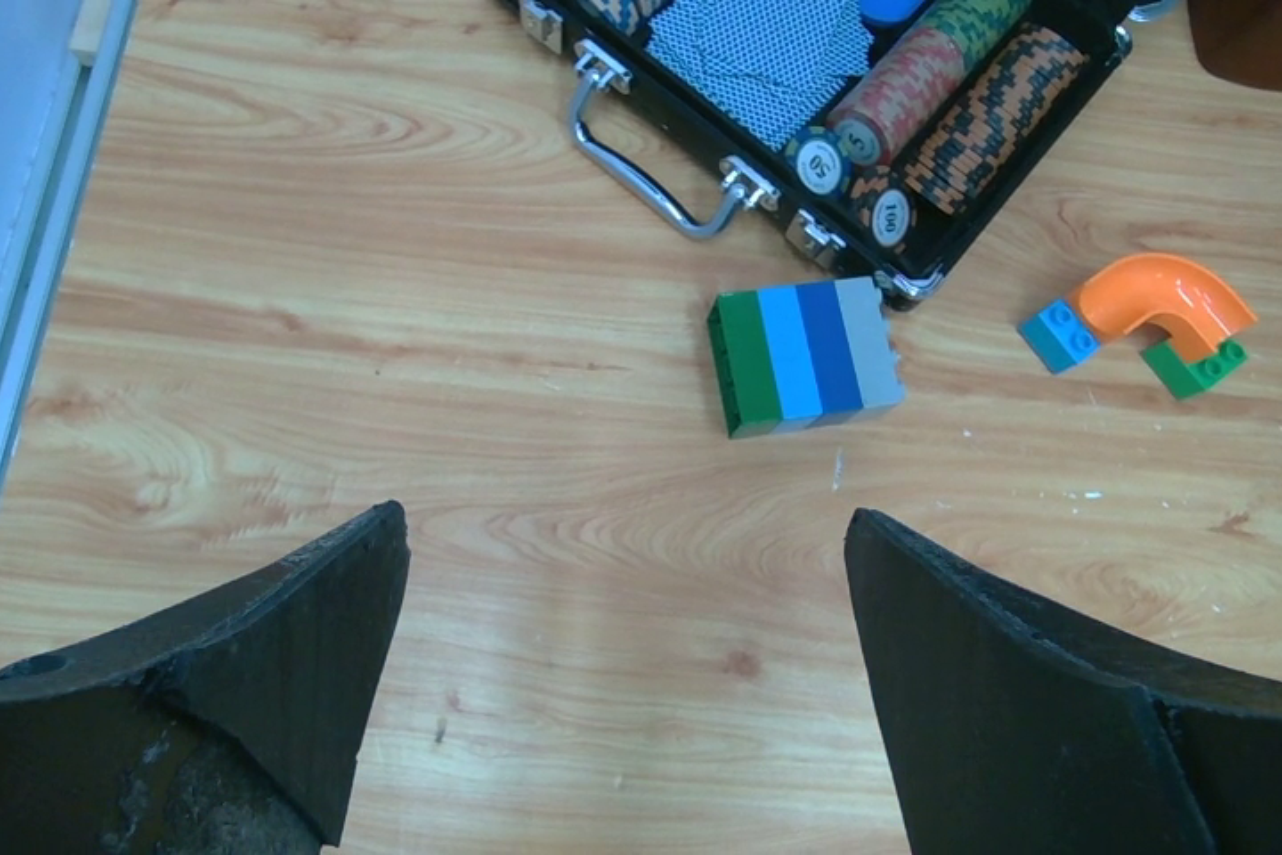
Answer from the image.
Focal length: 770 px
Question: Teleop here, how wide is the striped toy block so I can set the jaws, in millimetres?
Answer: 81

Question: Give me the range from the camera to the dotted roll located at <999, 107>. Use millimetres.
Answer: 385

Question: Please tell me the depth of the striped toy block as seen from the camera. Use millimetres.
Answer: 356

